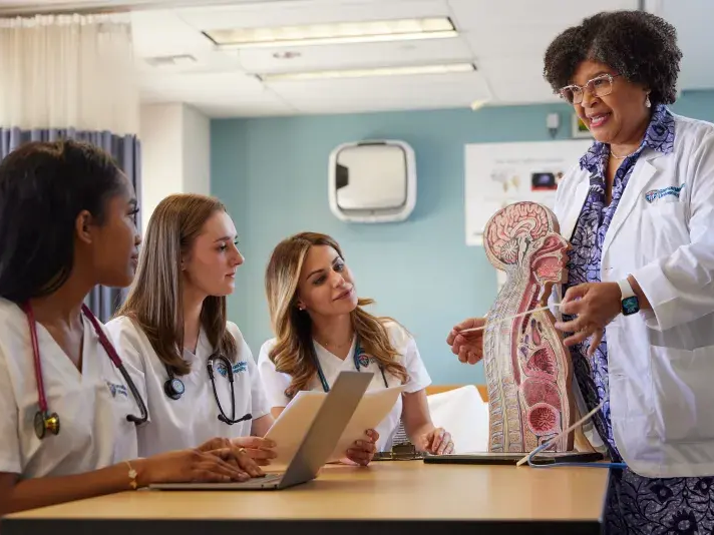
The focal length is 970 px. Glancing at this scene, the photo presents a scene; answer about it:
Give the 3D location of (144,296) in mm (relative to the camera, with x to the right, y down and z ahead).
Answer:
(-522, 70, 2391)

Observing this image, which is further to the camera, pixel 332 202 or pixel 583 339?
pixel 332 202

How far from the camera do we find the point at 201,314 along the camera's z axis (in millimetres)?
2484

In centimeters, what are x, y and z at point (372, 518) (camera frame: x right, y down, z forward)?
(2, 28, 109)

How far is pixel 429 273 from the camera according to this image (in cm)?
607

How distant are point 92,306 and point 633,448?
288cm

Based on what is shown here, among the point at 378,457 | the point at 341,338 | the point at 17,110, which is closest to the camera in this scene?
the point at 378,457

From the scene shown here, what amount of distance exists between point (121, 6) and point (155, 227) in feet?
6.65

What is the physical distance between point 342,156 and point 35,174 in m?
4.45

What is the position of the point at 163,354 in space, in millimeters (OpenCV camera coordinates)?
(-448, 202, 2258)

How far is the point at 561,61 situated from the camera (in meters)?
2.02

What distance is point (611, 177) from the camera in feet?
6.60

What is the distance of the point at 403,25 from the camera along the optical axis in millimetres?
4541

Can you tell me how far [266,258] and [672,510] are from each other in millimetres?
4671

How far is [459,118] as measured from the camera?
6.09 meters

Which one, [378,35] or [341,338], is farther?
[378,35]

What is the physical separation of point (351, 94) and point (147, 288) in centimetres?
352

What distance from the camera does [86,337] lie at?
1.77 meters

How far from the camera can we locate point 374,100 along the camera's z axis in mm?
5894

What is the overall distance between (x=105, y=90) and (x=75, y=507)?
10.6 ft

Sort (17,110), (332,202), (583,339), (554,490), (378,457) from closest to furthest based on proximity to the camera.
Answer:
(554,490)
(583,339)
(378,457)
(17,110)
(332,202)

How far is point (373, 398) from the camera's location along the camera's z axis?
1730 millimetres
